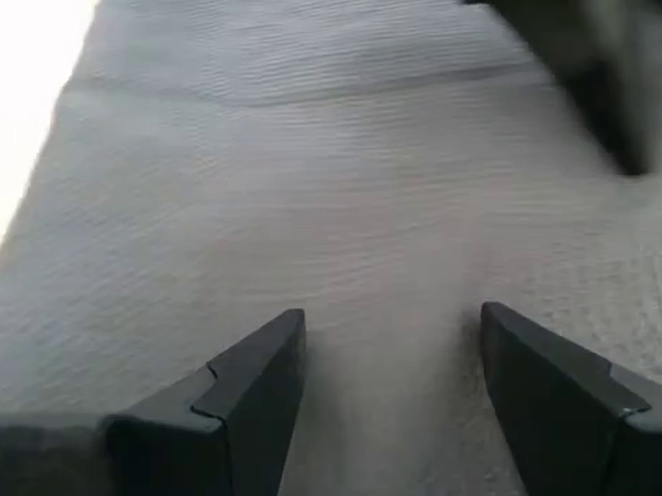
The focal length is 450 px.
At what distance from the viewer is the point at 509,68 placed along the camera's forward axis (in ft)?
0.498

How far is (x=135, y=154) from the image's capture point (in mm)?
158

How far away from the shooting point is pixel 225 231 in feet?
0.445

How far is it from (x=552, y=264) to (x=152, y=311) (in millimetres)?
108

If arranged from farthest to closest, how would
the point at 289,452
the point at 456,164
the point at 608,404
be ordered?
the point at 456,164, the point at 289,452, the point at 608,404

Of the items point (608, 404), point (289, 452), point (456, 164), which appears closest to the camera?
point (608, 404)

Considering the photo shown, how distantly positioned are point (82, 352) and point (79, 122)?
93 mm

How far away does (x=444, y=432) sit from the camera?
0.097m

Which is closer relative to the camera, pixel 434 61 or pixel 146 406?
pixel 146 406

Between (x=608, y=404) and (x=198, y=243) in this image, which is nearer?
(x=608, y=404)

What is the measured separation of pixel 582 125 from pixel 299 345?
0.110 m

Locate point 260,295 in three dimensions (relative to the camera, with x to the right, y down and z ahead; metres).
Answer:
(-0.019, 0.013, 0.124)

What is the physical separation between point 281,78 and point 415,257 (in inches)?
3.44

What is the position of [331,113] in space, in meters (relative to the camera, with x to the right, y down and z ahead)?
(0.000, -0.045, 0.152)

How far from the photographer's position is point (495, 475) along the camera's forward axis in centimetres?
9.2

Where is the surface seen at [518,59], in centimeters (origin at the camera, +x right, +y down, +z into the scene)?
(6.6, -6.6, 15.4)

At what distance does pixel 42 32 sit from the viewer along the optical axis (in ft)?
0.728

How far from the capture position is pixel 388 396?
0.338 feet

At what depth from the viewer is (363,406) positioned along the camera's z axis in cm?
10.3

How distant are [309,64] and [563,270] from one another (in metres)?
0.113

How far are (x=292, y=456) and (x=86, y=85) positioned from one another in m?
0.163

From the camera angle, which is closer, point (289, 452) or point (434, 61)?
point (289, 452)

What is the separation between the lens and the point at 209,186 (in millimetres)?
145
